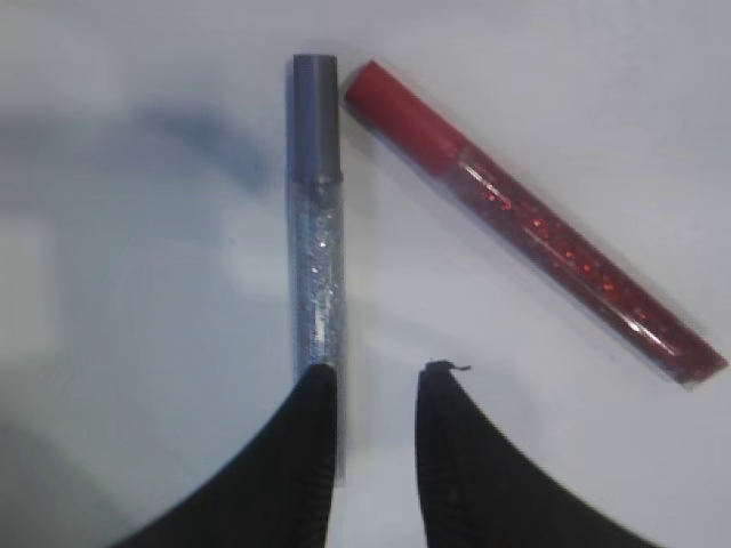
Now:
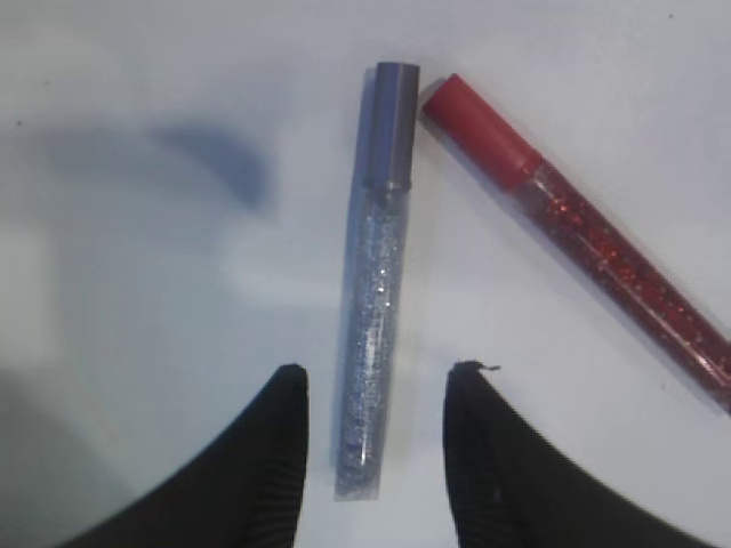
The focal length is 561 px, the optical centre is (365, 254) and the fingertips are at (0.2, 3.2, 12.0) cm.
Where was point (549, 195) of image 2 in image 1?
[478, 178]
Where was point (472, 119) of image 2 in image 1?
[393, 106]
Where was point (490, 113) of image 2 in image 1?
[411, 99]
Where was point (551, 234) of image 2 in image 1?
[483, 216]
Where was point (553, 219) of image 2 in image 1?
[484, 201]
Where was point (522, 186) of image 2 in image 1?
[451, 171]
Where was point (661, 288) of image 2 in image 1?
[595, 262]
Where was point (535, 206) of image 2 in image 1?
[465, 189]
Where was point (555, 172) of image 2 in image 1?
[481, 154]
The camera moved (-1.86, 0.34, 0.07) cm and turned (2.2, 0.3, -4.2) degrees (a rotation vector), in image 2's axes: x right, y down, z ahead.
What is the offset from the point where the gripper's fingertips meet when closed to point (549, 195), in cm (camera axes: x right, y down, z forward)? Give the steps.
In image 1: (478, 178)
Lens distortion: small
Without the rotation = (478, 178) rotated by (-2.2, -0.3, 4.2) degrees = (479, 208)
Disparity in x = 479 - 549 = -70 px
Pixels from centre = 479 - 365 = 114 px
Depth = (focal length * move right - pixels from centre * move ahead) / disparity = (561 * (-1.86) - 114 * 0.07) / (-70) = (-1043.46 - 7.98) / (-70) = -1051.44 / (-70) = 15.0 cm
Right of the camera = (x - centre x) * depth / focal length = (549 - 365) * 15.0 / 561 = 4.9 cm
Down from the camera = (y - centre y) * depth / focal length = (195 - 254) * 15.0 / 561 = -1.6 cm
From the fingertips = (right, down, depth) - fingertips = (4.9, -1.6, 15.0) - (0.2, 3.2, 12.0) = (4.7, -4.8, 3.0) cm
Between the fingers? no
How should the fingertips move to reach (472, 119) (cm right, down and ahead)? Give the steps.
In image 1: (393, 106)
Lens distortion: small
Without the rotation = (393, 106) rotated by (-2.2, -0.3, 4.2) degrees = (400, 131)
Disparity in x = 400 - 472 = -72 px
Pixels from centre = 400 - 365 = 35 px
Depth = (focal length * move right - pixels from centre * move ahead) / disparity = (561 * (-1.86) - 35 * 0.07) / (-72) = (-1043.46 - 2.45) / (-72) = -1045.91 / (-72) = 14.5 cm
Right of the camera = (x - centre x) * depth / focal length = (472 - 365) * 14.5 / 561 = 2.8 cm
Down from the camera = (y - centre y) * depth / focal length = (119 - 254) * 14.5 / 561 = -3.5 cm
From the fingertips = (right, down, depth) - fingertips = (2.8, -3.5, 14.5) - (0.2, 3.2, 12.0) = (2.6, -6.7, 2.5) cm
Between the fingers? no
